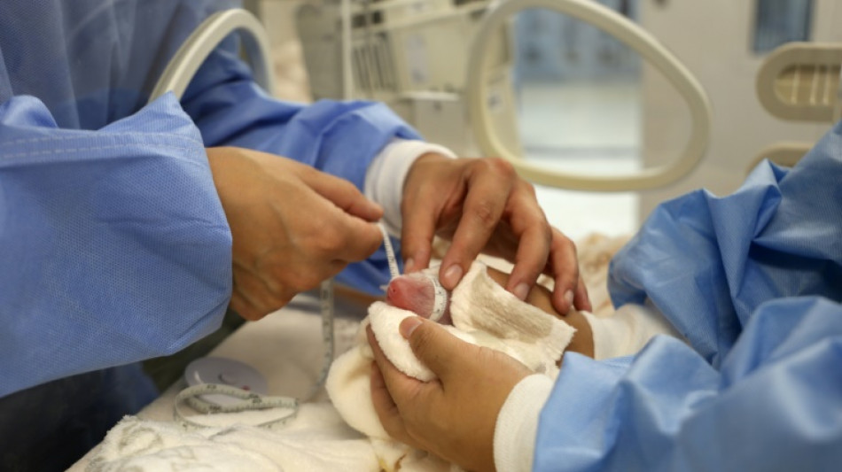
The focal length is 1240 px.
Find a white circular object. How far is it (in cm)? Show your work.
Position in the image: (225, 377)
Endpoints: (184, 370), (268, 384)
Size in pixels = √((268 − 184)² + (384 − 370)²) = 85 px
True size ≈ 7.4 cm
Distance from the camera = focal length × true size ÷ size in pixels = 1240 × 7.4 ÷ 85 = 108.0 cm
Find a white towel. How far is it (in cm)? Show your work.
Position in the image: (470, 326)
Endpoints: (333, 404), (537, 308)
Size in pixels = √((537 − 333)² + (404 − 308)²) = 225 px
True size ≈ 17.6 cm
Distance from the camera = focal length × true size ÷ size in pixels = 1240 × 17.6 ÷ 225 = 97.0 cm
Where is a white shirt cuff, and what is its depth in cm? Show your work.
Position in the image: (395, 176)
Endpoints: (383, 221), (413, 140)
Size in pixels = √((413 − 383)² + (221 − 140)²) = 86 px
True size ≈ 8.2 cm
Distance from the camera = focal length × true size ÷ size in pixels = 1240 × 8.2 ÷ 86 = 118.2 cm
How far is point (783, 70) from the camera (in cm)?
129.1
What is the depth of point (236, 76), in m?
1.239
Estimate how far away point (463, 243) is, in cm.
101.4
